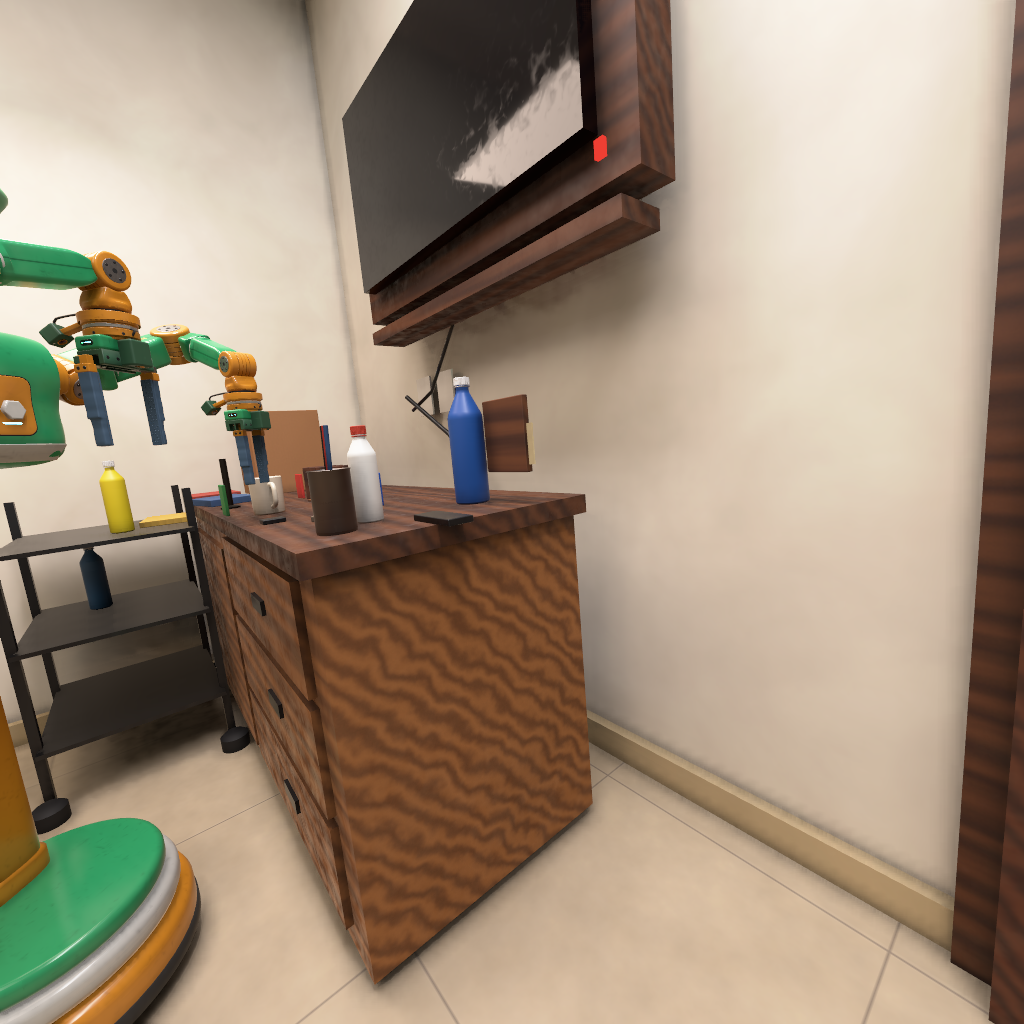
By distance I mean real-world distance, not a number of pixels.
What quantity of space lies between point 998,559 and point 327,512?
987 millimetres

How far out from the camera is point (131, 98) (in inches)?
69.03

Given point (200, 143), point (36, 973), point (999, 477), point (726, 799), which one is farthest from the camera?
point (200, 143)

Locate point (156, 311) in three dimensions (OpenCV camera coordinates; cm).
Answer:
(-140.1, -79.0, 184.0)

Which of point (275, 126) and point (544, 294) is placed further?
point (275, 126)

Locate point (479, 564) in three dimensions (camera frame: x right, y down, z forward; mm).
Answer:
(-61, 98, 875)

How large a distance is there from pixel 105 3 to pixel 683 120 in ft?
7.346

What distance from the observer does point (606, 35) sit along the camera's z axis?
0.831 m

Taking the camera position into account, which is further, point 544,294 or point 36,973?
point 544,294

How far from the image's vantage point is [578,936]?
859mm

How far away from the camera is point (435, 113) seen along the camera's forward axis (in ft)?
3.769

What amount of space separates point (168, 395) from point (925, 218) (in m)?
2.322

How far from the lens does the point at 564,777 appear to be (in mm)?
1067

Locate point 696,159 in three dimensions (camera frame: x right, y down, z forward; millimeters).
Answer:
(363, -694, 920)

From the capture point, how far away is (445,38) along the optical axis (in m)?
1.076

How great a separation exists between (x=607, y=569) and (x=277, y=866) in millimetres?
1047

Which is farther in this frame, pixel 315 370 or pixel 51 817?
pixel 315 370

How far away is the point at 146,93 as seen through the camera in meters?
1.779

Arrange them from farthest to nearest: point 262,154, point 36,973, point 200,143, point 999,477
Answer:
point 262,154 → point 200,143 → point 36,973 → point 999,477

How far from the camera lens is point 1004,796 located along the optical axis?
2.248 feet

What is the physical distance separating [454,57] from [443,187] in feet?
0.818

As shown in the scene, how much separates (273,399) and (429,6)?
1517mm

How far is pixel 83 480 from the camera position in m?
1.736
